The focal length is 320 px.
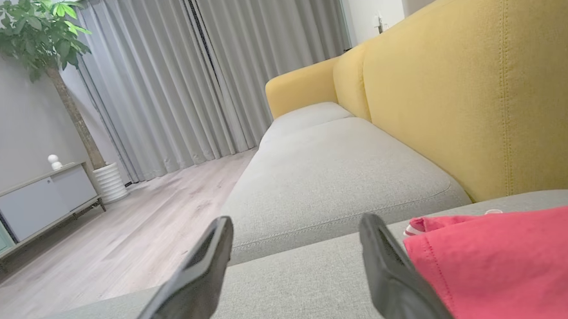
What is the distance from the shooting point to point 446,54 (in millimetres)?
617

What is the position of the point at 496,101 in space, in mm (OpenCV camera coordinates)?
(336, -91, 502)

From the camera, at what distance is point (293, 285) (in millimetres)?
339

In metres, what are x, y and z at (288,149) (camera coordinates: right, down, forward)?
(0.015, -0.035, 1.161)

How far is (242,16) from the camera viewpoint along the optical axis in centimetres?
353.9

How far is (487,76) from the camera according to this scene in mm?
505

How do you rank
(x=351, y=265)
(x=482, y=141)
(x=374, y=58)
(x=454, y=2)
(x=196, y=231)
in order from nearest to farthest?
(x=351, y=265), (x=482, y=141), (x=454, y=2), (x=374, y=58), (x=196, y=231)

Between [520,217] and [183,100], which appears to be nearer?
[520,217]

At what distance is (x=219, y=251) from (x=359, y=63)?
5.390 feet

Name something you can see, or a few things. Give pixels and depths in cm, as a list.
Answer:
- garment (556,278): 17.9 cm

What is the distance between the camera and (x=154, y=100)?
377.8 centimetres

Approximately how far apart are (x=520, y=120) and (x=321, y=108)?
1834mm

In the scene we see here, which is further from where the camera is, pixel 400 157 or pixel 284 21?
pixel 284 21

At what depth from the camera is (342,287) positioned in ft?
1.020

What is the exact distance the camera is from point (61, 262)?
74.53 inches

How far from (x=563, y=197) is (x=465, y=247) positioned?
29.5 centimetres

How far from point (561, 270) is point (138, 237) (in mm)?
2057

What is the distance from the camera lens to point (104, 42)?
3.675m
